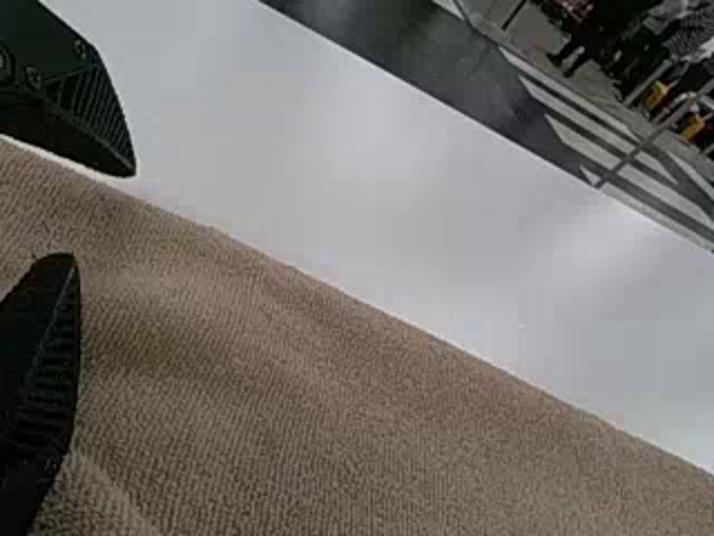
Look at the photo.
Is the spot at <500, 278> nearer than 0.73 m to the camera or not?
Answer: yes
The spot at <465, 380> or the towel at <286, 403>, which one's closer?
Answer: the towel at <286, 403>
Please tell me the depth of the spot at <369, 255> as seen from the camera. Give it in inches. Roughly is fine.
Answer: 10 in
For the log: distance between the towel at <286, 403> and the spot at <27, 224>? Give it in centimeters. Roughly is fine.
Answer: 11 cm
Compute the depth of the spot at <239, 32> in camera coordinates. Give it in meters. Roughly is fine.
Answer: 0.34 m
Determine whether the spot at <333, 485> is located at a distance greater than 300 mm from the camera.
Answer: no
